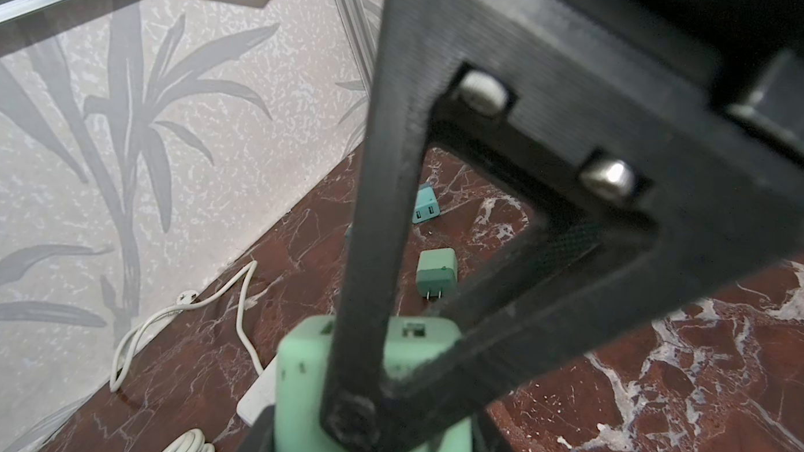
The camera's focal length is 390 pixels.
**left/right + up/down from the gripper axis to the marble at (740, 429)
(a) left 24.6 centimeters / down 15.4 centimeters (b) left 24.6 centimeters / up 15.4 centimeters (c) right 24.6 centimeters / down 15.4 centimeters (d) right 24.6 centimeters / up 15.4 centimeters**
c

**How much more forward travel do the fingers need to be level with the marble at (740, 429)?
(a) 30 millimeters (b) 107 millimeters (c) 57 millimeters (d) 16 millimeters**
b

